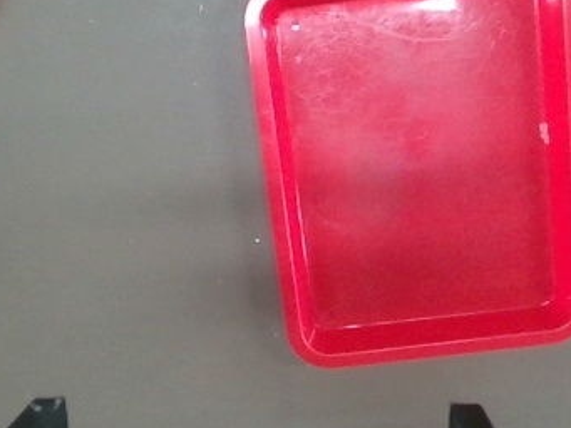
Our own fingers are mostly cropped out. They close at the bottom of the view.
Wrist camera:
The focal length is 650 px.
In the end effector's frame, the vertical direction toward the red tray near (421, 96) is up.
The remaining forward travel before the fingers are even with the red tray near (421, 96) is 40 cm.
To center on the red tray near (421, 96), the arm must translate right.
